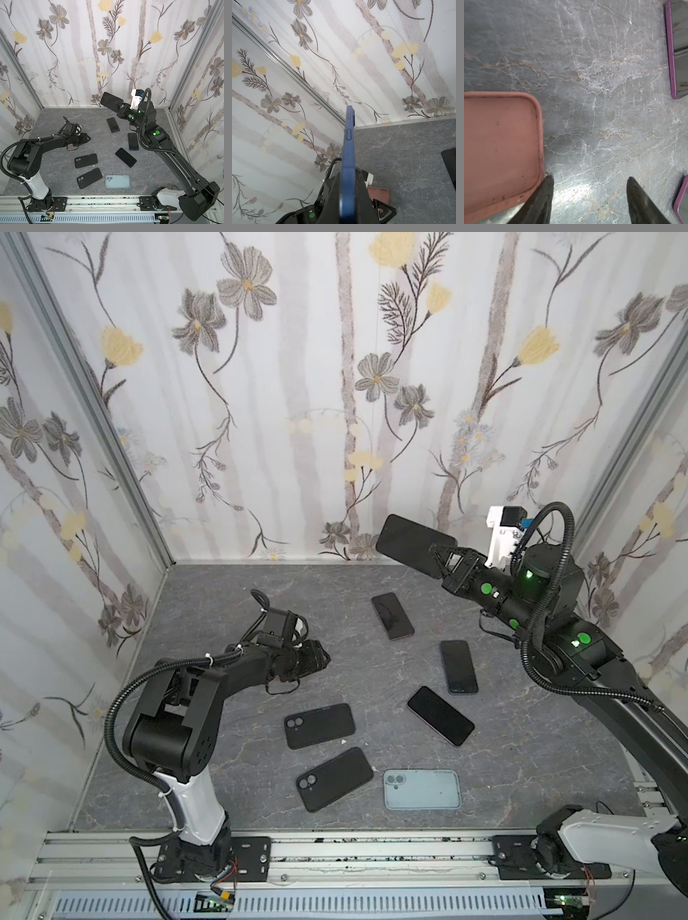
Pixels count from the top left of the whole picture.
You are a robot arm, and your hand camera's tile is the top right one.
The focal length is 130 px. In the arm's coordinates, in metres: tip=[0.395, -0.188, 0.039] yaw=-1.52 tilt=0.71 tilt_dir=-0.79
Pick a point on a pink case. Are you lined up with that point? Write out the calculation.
Pink case: at (471, 147)
Where the gripper would land, going straight down: (573, 168)
Offset right in the picture ~ -0.071 m
Offset up in the picture ~ 0.030 m
Picture right, in the arm's axes = (cos(yaw), sin(yaw)) = (cos(-1.52), sin(-1.52)) = (0.051, -0.999)
Picture up, in the arm's axes = (-sin(yaw), cos(yaw)) = (0.999, 0.051)
Move = offset right * picture right + offset up * picture up = -0.071 * (0.051, -0.999) + 0.030 * (0.999, 0.051) = (0.026, 0.072) m
New position = tip + move = (0.395, -0.188) + (0.026, 0.072) = (0.421, -0.116) m
Distance to move = sqrt(0.026**2 + 0.072**2) = 0.077 m
Lined up (within 0.02 m)? 0.077 >= 0.02, so no
